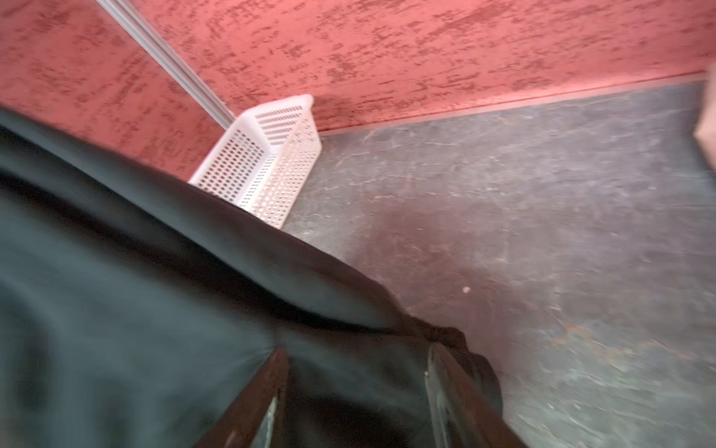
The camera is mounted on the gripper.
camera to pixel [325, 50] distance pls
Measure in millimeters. Roughly 459 millimeters from the viewpoint.
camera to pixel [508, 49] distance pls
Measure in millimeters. Roughly 357 millimeters from the viewpoint.
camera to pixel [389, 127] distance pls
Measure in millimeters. Roughly 507 millimeters from the viewpoint.
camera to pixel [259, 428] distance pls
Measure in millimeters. Roughly 68 millimeters from the viewpoint.
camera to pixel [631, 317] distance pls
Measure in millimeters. Roughly 218 millimeters from the viewpoint.
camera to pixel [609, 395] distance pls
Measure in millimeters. Roughly 202 millimeters from the viewpoint.
